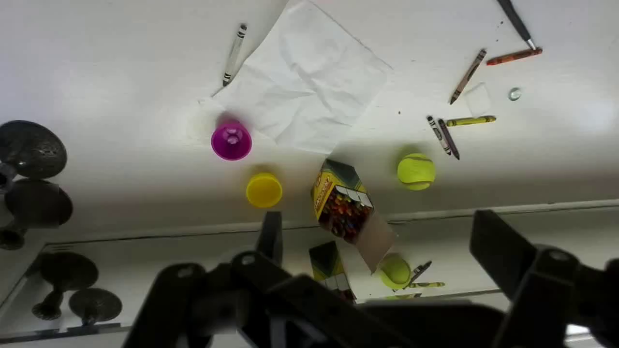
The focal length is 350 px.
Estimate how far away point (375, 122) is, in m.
0.590
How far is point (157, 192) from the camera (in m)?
0.602
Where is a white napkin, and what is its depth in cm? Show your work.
Location: (300, 93)
Edges: (264, 134), (347, 33)
Size in pixels = sqrt((347 - 264)^2 + (134 - 33)^2) = 131 px
Actual size ≈ 19.8 cm
Depth = focal length * actual size / size in pixels = 350 * 19.8 / 131 = 52.9 cm
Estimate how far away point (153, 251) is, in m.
0.643
